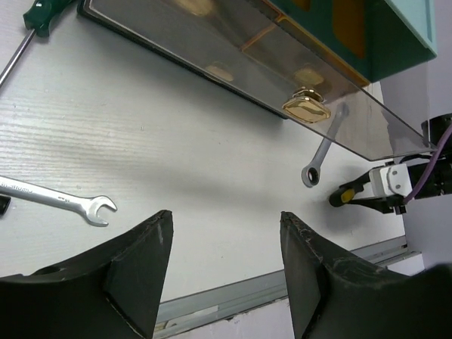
[request] Does the wrench at column 88, row 207 need moving right or left to be centred horizontally in the frame?
[reply] right
[request] In the direction the gripper is pointing, would moving 4 cm take the fingertips beyond the wrench at column 88, row 207?
[reply] no
[request] If the wrench at column 88, row 207 had to go to where the screwdriver at column 34, row 26 is, what would the move be in the camera's left/right, up/down and forward/back directions? Use cm. Positive means right and up and forward.
[reply] [-4.2, 17.5, -2.0]
